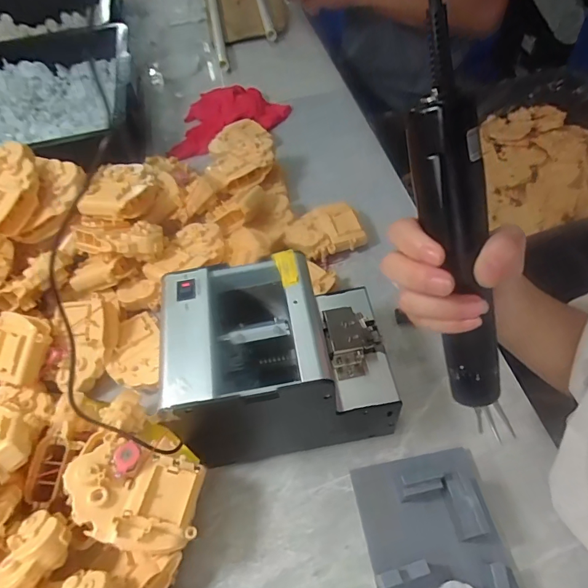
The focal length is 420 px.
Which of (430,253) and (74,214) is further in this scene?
(74,214)

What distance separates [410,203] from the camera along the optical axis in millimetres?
643

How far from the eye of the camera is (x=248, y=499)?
373mm

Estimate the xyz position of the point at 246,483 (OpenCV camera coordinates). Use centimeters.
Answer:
(-4.4, 18.0, 38.2)

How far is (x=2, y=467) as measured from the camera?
0.971 ft

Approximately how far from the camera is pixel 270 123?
0.72m

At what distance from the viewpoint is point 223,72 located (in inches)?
33.38

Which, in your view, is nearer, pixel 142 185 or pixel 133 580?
pixel 133 580

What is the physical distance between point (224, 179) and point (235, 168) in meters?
0.02

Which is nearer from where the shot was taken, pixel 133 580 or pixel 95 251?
pixel 133 580

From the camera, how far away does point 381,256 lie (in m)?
0.54

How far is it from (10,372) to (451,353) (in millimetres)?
410

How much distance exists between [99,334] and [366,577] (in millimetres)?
340

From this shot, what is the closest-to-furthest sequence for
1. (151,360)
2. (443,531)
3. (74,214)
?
(443,531)
(151,360)
(74,214)

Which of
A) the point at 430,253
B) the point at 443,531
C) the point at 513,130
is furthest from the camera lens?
the point at 513,130

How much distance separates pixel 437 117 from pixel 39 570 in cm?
38.2

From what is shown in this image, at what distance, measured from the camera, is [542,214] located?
734 mm

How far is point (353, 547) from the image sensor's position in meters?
0.34

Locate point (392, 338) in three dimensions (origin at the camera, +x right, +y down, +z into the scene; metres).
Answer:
(0.110, 0.051, 0.461)

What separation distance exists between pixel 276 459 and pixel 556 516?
25.0 centimetres

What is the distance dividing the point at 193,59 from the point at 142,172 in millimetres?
447

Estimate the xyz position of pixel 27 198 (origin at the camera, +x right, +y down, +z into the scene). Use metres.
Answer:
(-0.283, -0.099, 0.463)

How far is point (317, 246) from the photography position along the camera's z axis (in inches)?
20.44
